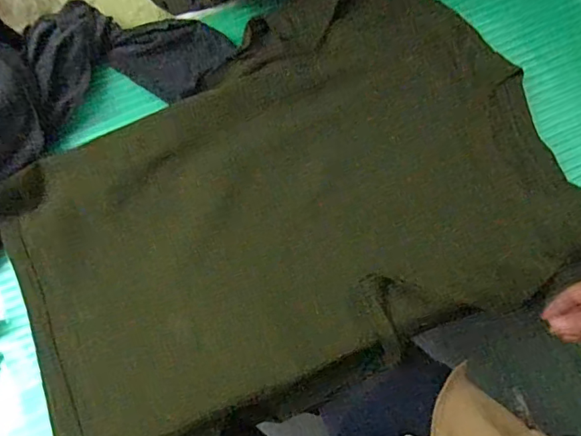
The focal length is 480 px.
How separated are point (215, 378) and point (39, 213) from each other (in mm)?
249

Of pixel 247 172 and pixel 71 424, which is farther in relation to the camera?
pixel 247 172

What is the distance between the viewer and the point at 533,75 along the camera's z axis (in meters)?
0.669

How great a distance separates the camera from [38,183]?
49.7 centimetres

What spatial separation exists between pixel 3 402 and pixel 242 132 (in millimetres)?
580

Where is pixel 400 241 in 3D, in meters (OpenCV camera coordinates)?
(0.121, 0.027, 0.535)

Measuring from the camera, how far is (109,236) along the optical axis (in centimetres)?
51.1

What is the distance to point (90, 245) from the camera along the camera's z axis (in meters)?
0.503

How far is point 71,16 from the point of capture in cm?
53.5

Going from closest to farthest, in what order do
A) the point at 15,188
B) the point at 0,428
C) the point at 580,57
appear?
1. the point at 15,188
2. the point at 580,57
3. the point at 0,428

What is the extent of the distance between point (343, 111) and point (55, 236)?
1.111 feet

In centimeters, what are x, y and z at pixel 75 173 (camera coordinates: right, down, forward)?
(-22.7, -4.6, 51.0)

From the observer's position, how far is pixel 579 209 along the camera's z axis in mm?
484

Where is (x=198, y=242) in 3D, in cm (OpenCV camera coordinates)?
(-10.3, 2.8, 53.8)

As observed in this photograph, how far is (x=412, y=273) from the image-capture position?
0.525m

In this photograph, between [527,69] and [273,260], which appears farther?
[527,69]

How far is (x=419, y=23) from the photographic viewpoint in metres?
0.548

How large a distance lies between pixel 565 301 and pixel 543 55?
13.57 inches

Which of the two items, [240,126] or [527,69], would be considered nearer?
[240,126]

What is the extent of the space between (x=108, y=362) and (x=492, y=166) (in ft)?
1.455

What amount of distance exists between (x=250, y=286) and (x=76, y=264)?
18.4 centimetres

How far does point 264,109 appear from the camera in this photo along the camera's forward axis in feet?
1.799

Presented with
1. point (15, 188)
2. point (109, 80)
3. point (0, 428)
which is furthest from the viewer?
point (0, 428)
